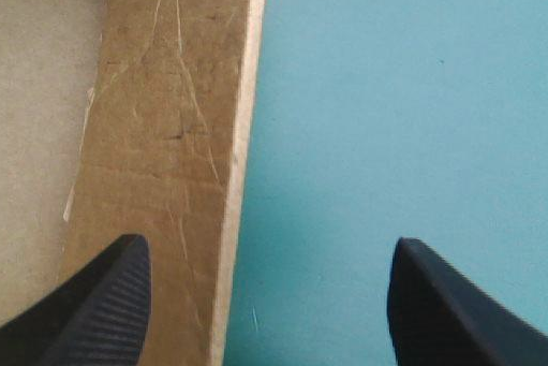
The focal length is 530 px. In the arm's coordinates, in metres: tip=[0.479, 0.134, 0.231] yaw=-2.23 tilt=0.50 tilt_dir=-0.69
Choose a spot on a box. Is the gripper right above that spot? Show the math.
Box: pixel (30, 194)
Spot straight below the gripper: (258, 240)
Gap right in the picture: about -0.110 m
Gap up in the picture: about 0.020 m
Picture right, in the arm's axes = (cos(yaw), sin(yaw)) = (cos(-2.23), sin(-2.23)) = (-0.612, -0.790)
Picture up, in the arm's axes = (-sin(yaw), cos(yaw)) = (0.790, -0.612)
Move = gap right * picture right + gap up * picture up = -0.110 * (-0.612, -0.790) + 0.020 * (0.790, -0.612) = (0.083, 0.075) m
Target = tip + move = (0.479, 0.134) + (0.083, 0.075) = (0.562, 0.209) m
Length of the move = sqrt(0.083^2 + 0.075^2) = 0.112 m
Lined up (within 0.02 m)? 0.112 >= 0.02, so no
